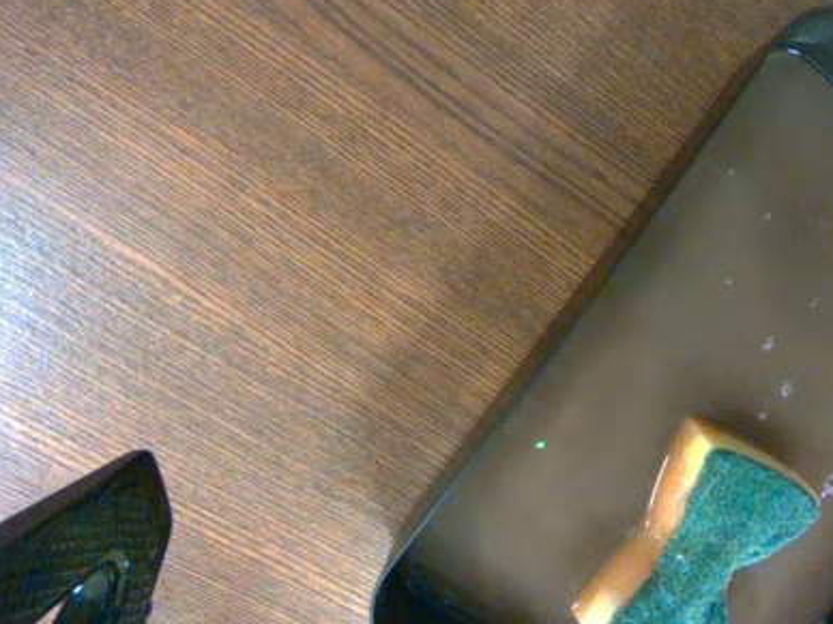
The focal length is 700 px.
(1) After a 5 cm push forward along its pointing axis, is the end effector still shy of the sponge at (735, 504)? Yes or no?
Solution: yes
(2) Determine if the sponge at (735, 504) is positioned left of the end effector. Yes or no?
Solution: no
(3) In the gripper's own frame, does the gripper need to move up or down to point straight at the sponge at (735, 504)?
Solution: down
